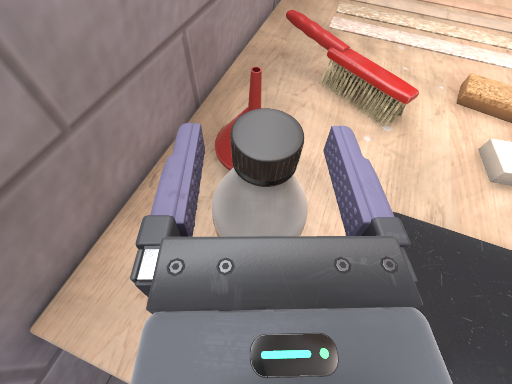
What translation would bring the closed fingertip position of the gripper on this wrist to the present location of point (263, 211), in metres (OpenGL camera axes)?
(-0.001, -0.039, -0.018)

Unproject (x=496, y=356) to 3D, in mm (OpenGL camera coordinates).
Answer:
(225, -154, -233)

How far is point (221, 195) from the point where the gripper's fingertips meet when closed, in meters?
0.05

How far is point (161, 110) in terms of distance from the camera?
1.101 feet

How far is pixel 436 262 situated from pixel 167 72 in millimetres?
394

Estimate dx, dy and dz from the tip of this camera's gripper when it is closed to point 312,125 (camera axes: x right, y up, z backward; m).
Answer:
(0.088, 0.081, -0.283)

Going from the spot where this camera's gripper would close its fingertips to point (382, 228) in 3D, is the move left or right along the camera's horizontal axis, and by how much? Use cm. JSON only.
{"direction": "right", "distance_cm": 3.8}

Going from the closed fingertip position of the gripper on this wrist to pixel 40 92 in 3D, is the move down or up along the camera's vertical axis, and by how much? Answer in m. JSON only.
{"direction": "up", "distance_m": 0.048}

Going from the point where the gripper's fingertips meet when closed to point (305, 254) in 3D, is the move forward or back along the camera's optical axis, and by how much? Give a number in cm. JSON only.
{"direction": "back", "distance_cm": 5.8}

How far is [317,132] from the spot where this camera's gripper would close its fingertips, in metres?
0.30

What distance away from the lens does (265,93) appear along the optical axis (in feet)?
1.47

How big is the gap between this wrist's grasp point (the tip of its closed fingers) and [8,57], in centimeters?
18.3

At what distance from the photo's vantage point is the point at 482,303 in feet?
0.85

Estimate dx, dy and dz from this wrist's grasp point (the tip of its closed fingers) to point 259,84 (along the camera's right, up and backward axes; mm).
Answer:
(-1, 95, -158)

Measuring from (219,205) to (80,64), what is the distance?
0.18 m

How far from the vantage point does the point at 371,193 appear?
0.314 feet

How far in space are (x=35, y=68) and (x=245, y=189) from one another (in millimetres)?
182

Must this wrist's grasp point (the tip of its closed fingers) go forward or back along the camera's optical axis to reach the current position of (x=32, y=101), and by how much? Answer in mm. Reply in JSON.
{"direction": "forward", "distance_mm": 59}

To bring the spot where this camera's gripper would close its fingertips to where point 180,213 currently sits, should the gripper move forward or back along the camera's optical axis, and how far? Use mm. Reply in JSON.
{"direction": "back", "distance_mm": 39}

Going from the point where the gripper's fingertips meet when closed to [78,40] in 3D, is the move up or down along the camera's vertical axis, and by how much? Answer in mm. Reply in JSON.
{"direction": "up", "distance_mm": 95}
